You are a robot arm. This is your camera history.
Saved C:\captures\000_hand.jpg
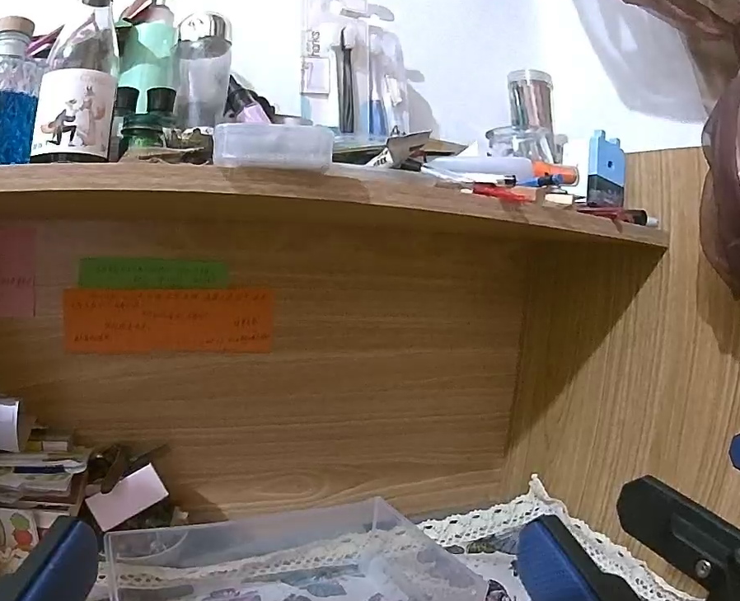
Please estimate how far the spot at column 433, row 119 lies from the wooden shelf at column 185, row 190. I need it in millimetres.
401
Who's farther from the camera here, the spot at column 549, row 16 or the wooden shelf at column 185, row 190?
spot at column 549, row 16
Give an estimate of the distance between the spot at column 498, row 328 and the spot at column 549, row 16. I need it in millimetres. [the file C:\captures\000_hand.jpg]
459
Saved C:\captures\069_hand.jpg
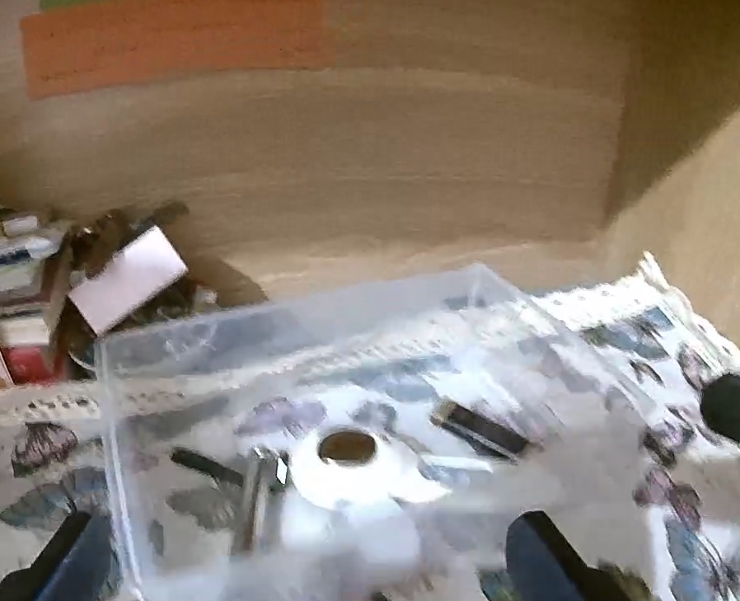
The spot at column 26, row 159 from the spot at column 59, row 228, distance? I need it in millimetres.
77
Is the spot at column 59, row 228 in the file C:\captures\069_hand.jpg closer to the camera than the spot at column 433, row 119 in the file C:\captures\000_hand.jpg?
Yes.
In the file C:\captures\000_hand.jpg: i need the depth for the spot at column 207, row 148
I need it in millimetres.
289
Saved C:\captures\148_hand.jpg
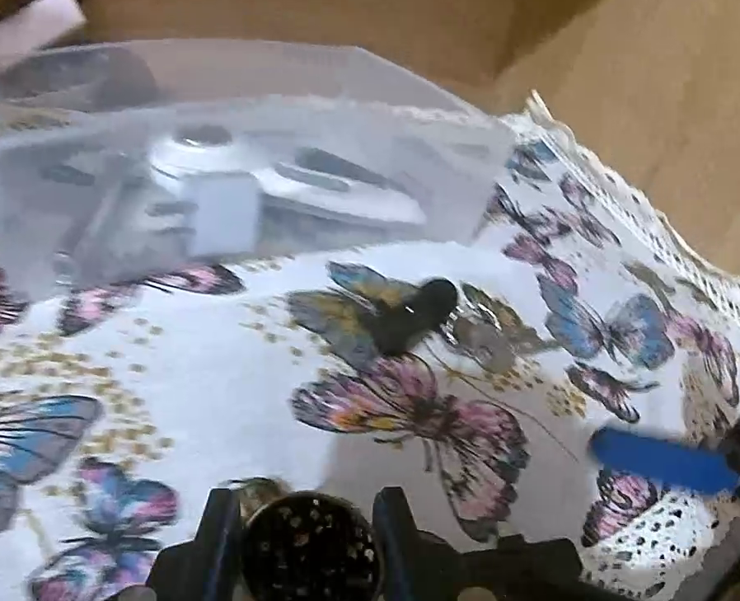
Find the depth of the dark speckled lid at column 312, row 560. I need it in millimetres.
101
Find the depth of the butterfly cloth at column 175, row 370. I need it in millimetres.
169
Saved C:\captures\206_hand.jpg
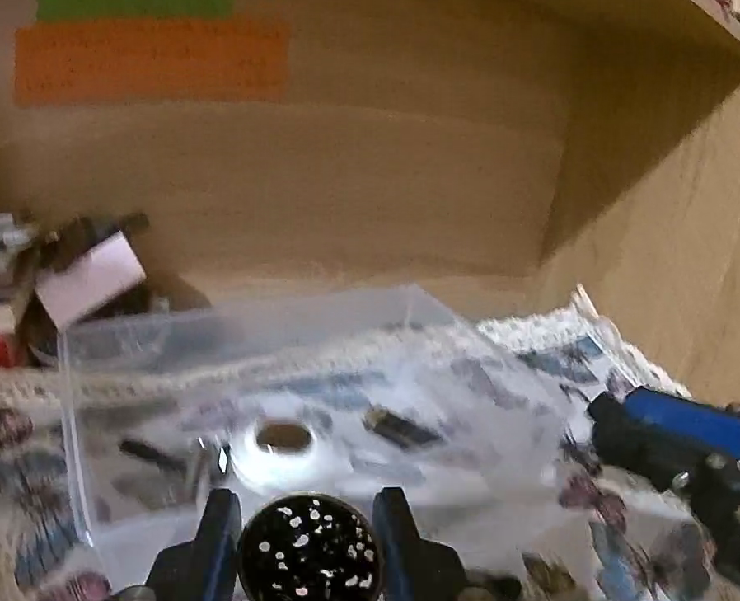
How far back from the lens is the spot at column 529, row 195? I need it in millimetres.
531
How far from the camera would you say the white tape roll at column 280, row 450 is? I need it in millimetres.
251
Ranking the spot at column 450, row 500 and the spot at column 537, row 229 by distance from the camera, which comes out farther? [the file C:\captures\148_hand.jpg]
spot at column 537, row 229
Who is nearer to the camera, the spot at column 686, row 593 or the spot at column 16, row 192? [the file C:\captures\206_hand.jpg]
spot at column 686, row 593
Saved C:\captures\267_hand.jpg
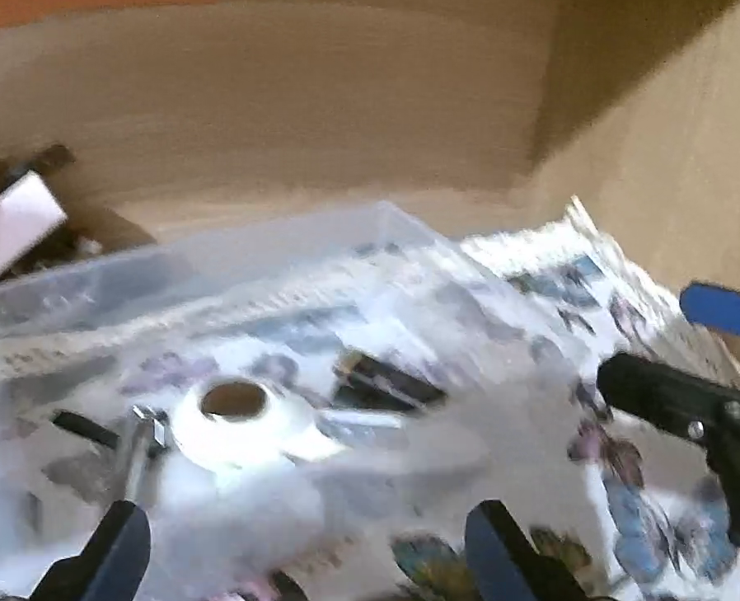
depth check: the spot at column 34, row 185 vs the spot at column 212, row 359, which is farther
spot at column 212, row 359
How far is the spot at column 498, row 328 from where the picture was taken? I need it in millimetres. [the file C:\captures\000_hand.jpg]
618
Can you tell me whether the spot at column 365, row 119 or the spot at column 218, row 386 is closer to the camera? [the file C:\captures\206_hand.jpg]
spot at column 218, row 386
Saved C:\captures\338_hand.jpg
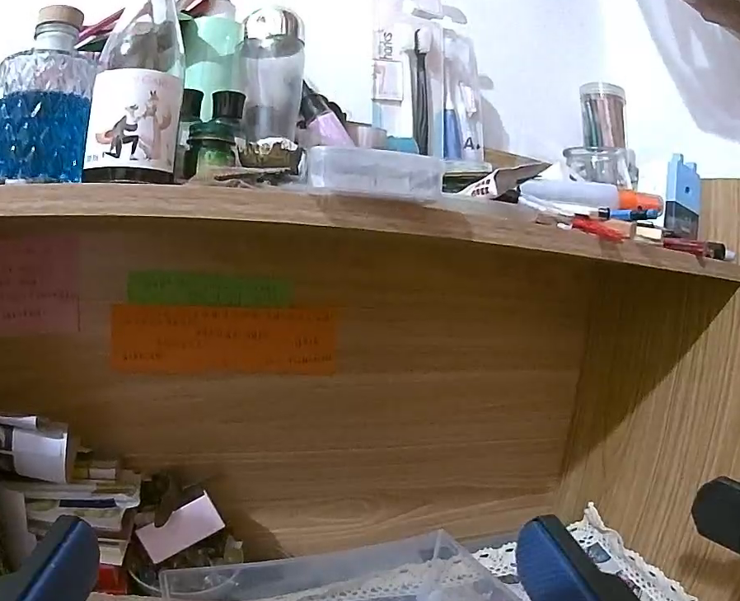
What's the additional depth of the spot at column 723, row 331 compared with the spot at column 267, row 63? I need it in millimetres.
72
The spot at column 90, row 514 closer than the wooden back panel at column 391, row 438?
Yes.
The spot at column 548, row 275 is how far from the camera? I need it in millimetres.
559
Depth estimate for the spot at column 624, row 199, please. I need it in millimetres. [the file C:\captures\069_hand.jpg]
479
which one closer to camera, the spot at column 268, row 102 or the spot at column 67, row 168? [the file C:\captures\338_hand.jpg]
spot at column 67, row 168
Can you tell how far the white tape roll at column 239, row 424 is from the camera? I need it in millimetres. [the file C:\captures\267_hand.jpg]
201
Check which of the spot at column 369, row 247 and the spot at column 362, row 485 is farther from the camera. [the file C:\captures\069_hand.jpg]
spot at column 369, row 247
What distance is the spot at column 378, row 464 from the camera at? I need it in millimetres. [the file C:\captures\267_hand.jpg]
222
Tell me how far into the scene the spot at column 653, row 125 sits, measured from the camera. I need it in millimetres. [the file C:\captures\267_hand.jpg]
366
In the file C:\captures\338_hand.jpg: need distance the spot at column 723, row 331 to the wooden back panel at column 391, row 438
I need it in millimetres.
359
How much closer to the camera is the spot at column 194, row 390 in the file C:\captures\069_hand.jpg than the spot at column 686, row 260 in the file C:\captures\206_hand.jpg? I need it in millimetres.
101
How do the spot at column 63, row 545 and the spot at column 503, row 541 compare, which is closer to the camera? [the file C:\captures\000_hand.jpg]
spot at column 63, row 545
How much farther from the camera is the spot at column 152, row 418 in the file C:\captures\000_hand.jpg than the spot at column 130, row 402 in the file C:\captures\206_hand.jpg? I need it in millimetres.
158
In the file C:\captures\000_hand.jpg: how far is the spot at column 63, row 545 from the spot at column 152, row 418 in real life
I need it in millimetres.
416
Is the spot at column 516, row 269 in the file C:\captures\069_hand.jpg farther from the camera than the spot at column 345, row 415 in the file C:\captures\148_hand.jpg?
Yes.
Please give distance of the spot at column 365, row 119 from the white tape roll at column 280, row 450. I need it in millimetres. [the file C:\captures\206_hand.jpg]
291
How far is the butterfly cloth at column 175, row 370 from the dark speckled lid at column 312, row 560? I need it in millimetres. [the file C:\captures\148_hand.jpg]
95
